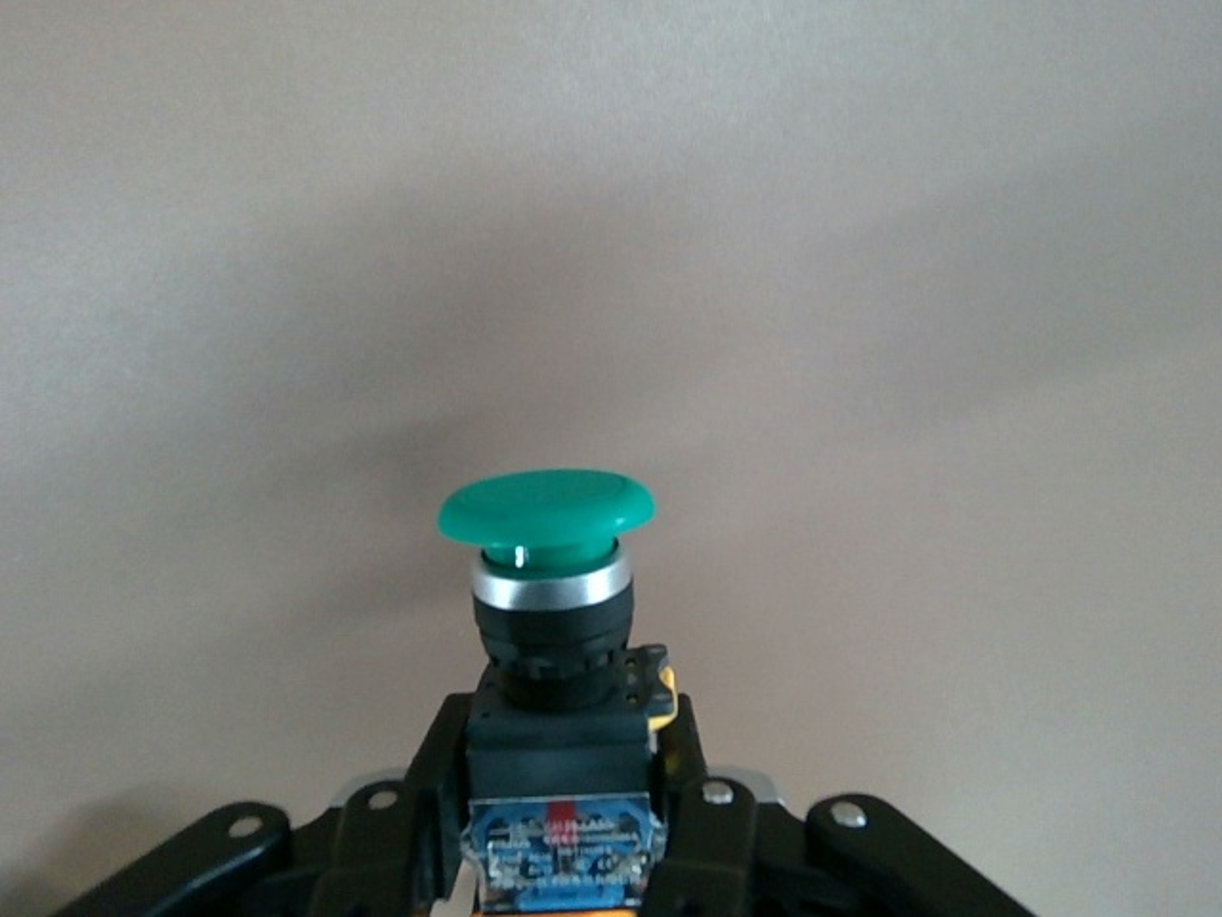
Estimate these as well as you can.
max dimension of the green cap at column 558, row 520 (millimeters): 37
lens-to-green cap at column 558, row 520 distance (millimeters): 127
